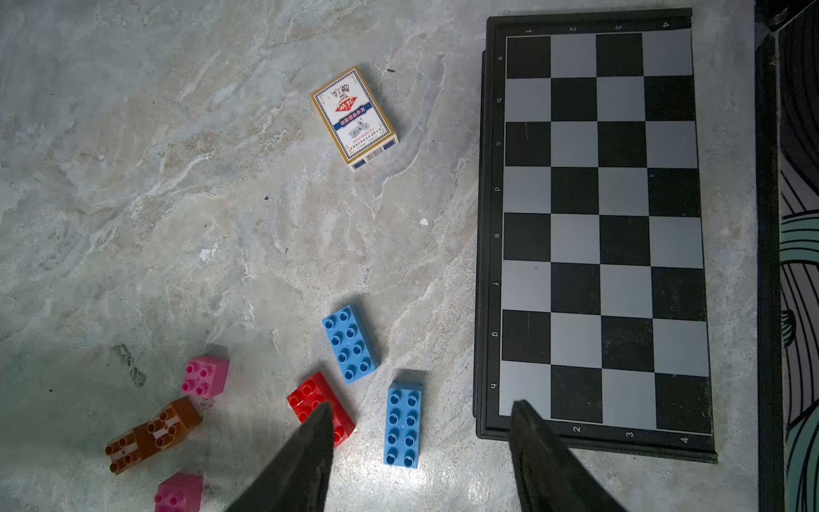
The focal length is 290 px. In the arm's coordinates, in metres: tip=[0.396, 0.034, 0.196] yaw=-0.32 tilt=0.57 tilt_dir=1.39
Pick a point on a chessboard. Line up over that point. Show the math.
Chessboard: pixel (593, 317)
Spot straight below the gripper: (436, 328)
Error right in the picture: about 0.128 m
Error up in the picture: about 0.017 m
Picture right, in the arm's axes = (cos(yaw), sin(yaw)) = (cos(-0.32), sin(-0.32)) = (0.949, -0.315)
Picture up, in the arm's axes = (-sin(yaw), cos(yaw)) = (0.315, 0.949)
Move = error right * picture right + error up * picture up = 0.128 * (0.949, -0.315) + 0.017 * (0.315, 0.949) = (0.127, -0.024) m
Target = tip + move = (0.396, 0.034) + (0.127, -0.024) = (0.523, 0.010) m
Distance to move = sqrt(0.127^2 + (-0.024)^2) = 0.129 m
Lined up to begin with (within 0.02 m)? 0.129 >= 0.02, so no
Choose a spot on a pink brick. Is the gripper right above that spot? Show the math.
Pink brick: pixel (206, 370)
Spot straight below the gripper: (436, 328)
Error right in the picture: about -0.229 m
Error up in the picture: about -0.041 m
Picture right, in the arm's axes = (cos(yaw), sin(yaw)) = (cos(-0.32), sin(-0.32)) = (0.949, -0.315)
Picture up, in the arm's axes = (-sin(yaw), cos(yaw)) = (0.315, 0.949)
Move = error right * picture right + error up * picture up = -0.229 * (0.949, -0.315) + (-0.041) * (0.315, 0.949) = (-0.230, 0.033) m
Target = tip + move = (0.396, 0.034) + (-0.230, 0.033) = (0.166, 0.067) m
Distance to move = sqrt((-0.230)^2 + 0.033^2) = 0.232 m
Lined up (within 0.02 m)? 0.232 >= 0.02, so no
